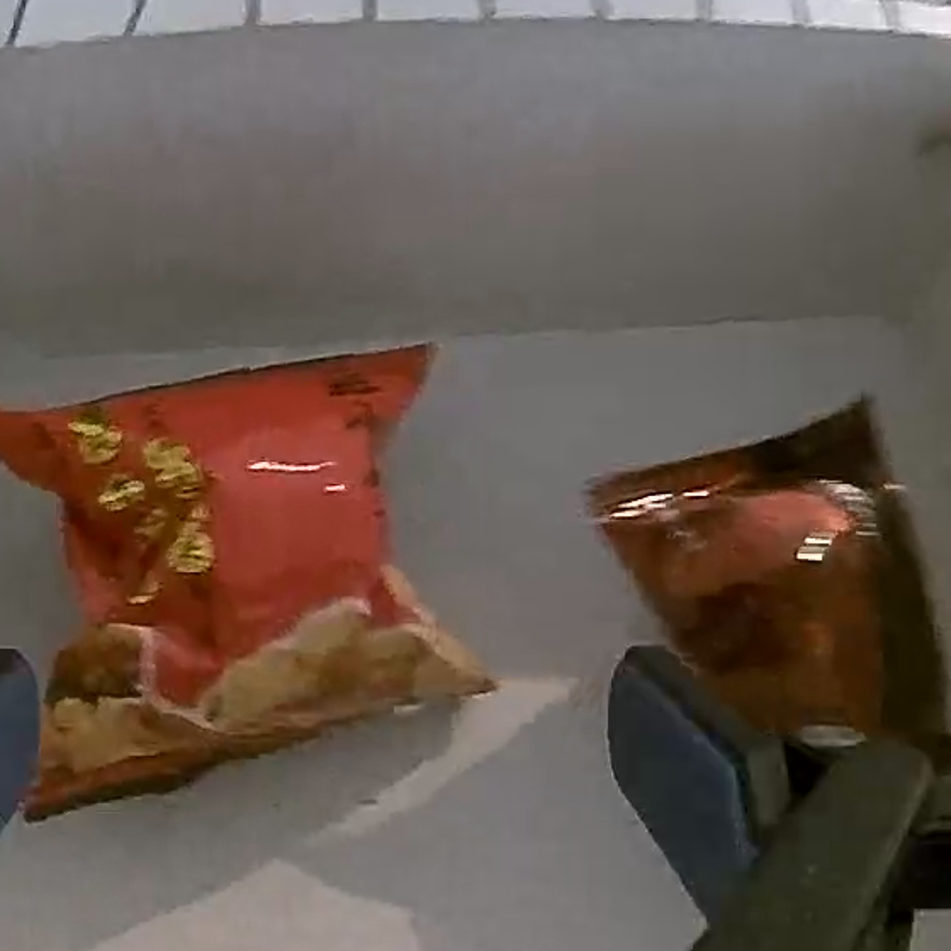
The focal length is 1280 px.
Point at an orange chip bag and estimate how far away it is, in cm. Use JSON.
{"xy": [250, 613], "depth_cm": 22.0}
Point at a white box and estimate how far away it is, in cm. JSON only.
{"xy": [656, 245], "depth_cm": 29.3}
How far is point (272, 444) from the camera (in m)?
0.231
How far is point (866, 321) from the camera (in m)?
0.323
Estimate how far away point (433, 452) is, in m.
0.302
